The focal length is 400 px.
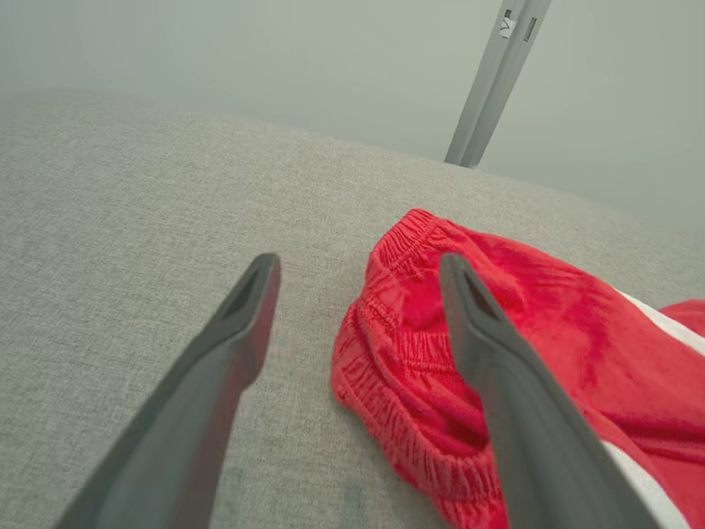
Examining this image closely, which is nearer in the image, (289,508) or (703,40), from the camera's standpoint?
(289,508)

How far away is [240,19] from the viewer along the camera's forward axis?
0.616 meters

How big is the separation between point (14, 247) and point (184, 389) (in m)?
0.217

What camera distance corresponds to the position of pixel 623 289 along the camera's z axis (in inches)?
11.45

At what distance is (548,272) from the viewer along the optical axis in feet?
0.732

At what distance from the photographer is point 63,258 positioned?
0.213m

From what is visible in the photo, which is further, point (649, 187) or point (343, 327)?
point (649, 187)

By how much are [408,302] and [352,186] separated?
15.4 cm

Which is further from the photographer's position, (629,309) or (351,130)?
(351,130)

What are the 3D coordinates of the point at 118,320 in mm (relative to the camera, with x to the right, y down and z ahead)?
(-115, 27, 193)

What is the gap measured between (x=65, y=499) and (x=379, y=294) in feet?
0.458

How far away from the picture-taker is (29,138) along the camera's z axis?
29.9cm

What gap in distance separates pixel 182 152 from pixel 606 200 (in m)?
0.788

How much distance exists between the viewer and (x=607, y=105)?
2.194 ft

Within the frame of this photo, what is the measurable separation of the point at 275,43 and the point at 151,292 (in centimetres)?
57.2

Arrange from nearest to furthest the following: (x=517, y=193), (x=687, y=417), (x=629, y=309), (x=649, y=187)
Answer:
(x=687, y=417)
(x=629, y=309)
(x=517, y=193)
(x=649, y=187)

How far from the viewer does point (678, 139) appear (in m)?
0.694

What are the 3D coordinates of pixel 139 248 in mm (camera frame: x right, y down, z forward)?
(-124, -9, 228)

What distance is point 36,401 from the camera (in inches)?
6.29

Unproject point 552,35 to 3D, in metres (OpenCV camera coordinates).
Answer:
(0.318, -0.363, 0.609)

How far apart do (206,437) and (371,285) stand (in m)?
0.114

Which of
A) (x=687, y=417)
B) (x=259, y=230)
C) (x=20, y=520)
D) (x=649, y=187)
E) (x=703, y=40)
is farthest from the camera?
(x=649, y=187)

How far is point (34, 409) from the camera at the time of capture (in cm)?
15.8
